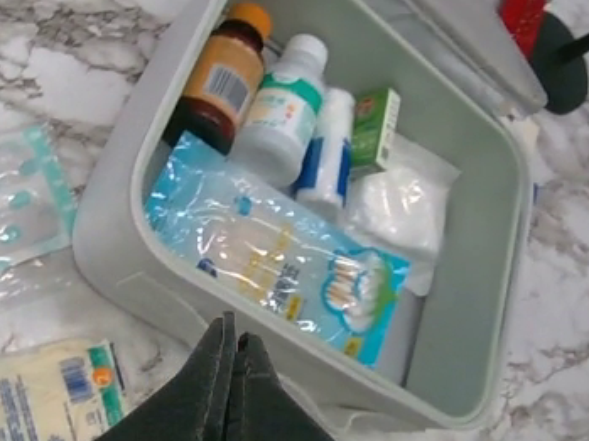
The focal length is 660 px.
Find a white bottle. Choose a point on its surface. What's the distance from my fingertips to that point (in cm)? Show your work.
Where the fingertips would meet: pixel (239, 348), depth: about 14.9 cm
White bottle: pixel (272, 139), depth: about 38.1 cm
Ahead = object depth - fingertip depth = 38.1 - 14.9 = 23.2 cm
Right of the fingertips: about 0.9 cm
Down from the fingertips: about -9.1 cm
Total distance = sqrt(ahead^2 + right^2 + down^2) = sqrt(23.2^2 + 0.9^2 + (-9.1)^2) = 24.9 cm
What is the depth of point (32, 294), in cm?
33.5
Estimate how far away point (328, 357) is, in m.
0.316
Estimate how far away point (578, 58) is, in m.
0.676
